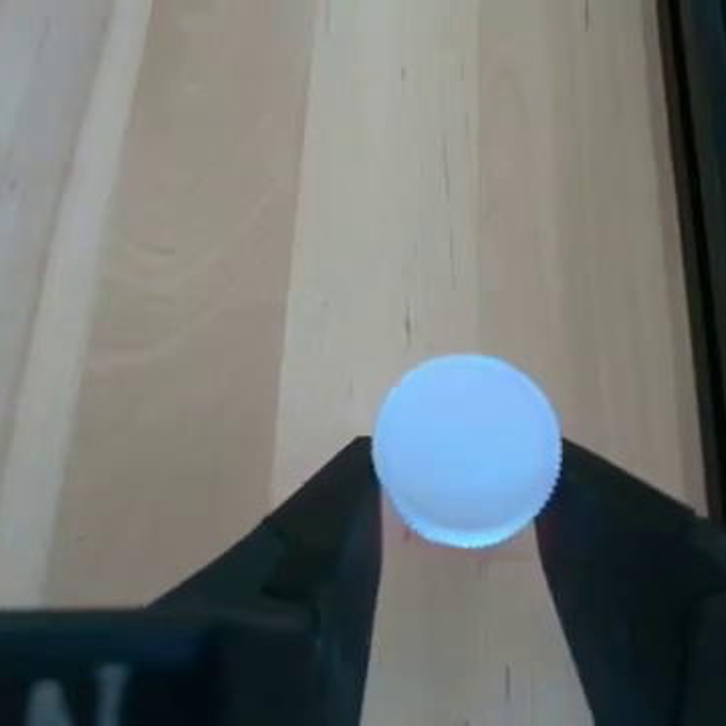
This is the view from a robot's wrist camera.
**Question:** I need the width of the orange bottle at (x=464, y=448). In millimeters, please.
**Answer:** 25

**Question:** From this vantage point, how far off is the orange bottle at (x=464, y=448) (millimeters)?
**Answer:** 87

